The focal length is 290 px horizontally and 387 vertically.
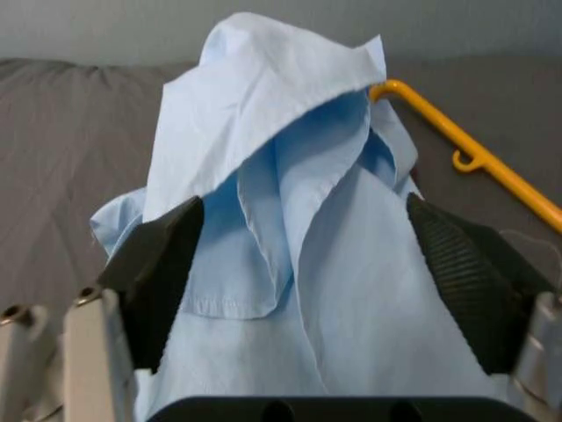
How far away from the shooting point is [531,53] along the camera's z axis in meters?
0.336

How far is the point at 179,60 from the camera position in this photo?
1.622 feet

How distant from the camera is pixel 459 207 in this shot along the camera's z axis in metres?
0.263

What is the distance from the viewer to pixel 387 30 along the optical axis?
0.367 meters

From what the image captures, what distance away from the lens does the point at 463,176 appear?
10.95 inches
